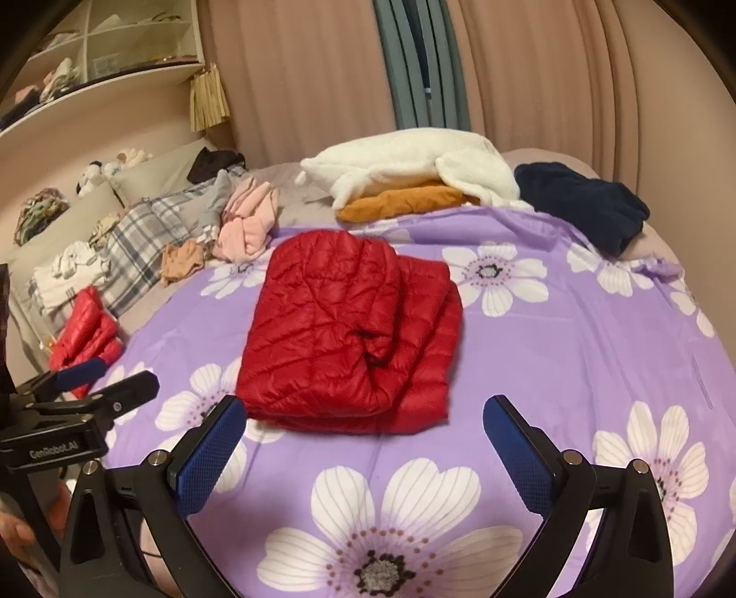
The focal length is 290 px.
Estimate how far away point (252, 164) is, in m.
1.415
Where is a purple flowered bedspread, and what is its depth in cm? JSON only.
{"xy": [609, 358], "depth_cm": 28.1}
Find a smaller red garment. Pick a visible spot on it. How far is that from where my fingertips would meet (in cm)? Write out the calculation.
Where the fingertips would meet: pixel (370, 396), depth ≈ 12.9 cm
Smaller red garment: pixel (351, 343), depth ≈ 26.5 cm
Ahead = object depth - fingertip depth = 26.5 - 12.9 = 13.6 cm
Right of the fingertips ≈ -1.6 cm
Down from the fingertips ≈ -1.2 cm
Distance = √(ahead² + right² + down²) = √(13.6² + (-1.6)² + (-1.2)²) = 13.7 cm
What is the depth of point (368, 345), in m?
0.269
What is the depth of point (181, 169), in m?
1.065
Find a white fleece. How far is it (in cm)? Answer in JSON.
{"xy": [402, 158], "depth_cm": 58.5}
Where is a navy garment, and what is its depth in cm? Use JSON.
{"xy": [596, 210], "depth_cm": 40.8}
